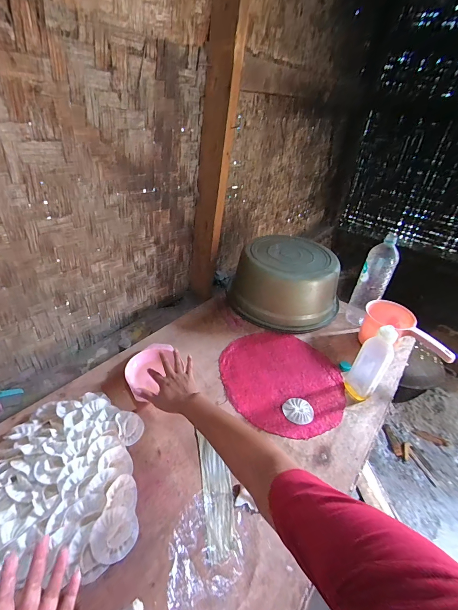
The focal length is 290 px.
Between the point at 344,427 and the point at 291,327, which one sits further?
the point at 291,327

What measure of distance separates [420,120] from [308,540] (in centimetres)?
211.5

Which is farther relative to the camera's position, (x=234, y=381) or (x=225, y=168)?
(x=225, y=168)

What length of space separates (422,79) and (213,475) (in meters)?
2.09

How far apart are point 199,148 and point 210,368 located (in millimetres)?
683

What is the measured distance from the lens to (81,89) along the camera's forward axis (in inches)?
24.24

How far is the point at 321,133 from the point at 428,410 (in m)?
1.75

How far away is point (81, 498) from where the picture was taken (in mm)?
509

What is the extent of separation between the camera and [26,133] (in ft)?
1.92

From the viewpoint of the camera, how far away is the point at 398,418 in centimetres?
182.2

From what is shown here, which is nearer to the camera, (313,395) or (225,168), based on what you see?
(313,395)

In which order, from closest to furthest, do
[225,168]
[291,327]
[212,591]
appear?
[212,591] < [225,168] < [291,327]

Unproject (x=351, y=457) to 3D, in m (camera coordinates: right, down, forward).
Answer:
(0.269, 0.333, 0.644)

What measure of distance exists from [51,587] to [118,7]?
99.0cm

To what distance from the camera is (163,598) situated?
44.2cm

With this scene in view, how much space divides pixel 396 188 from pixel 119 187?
1.76 m

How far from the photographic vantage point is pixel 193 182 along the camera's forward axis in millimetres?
986

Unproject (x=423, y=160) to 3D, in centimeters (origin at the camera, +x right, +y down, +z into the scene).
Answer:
(111.3, -82.5, 168.5)

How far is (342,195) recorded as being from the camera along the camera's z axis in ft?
6.72

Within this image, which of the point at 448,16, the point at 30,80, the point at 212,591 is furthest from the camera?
the point at 448,16

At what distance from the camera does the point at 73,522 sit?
1.594 ft

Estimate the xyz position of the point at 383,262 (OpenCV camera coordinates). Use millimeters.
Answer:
(482, -134, 919)

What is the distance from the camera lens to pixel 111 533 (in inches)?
18.96
